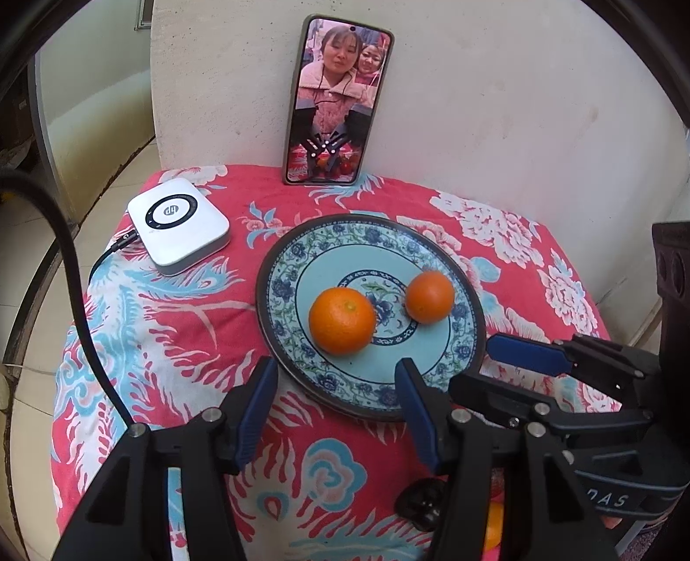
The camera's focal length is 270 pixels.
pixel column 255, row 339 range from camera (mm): 136
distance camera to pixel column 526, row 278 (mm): 242
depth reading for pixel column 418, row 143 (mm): 249
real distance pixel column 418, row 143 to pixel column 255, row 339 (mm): 244
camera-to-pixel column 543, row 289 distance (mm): 241
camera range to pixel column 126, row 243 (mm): 143
